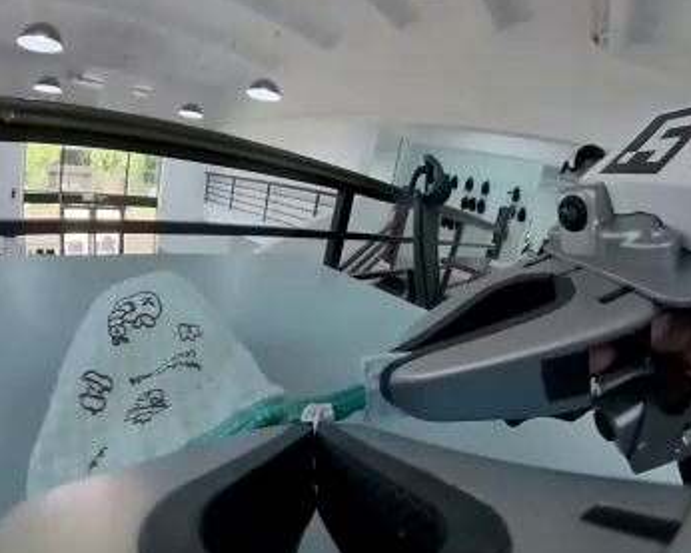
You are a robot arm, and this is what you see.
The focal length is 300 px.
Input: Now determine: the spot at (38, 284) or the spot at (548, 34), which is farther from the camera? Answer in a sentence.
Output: Of the spot at (38, 284) and the spot at (548, 34), the more remote from the camera is the spot at (548, 34).
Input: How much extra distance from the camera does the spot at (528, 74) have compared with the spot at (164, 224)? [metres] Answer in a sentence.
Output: The front-to-back separation from the spot at (164, 224) back to the spot at (528, 74) is 2.83 m.
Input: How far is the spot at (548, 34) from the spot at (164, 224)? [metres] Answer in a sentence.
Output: From the spot at (548, 34) to the spot at (164, 224) it is 5.24 m.
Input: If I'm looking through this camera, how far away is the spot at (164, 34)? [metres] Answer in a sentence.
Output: From where the picture was taken, the spot at (164, 34) is about 3.97 m away.
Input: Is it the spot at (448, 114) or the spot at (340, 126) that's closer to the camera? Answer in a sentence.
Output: Depth-wise, of the spot at (448, 114) and the spot at (340, 126), the nearer is the spot at (448, 114).
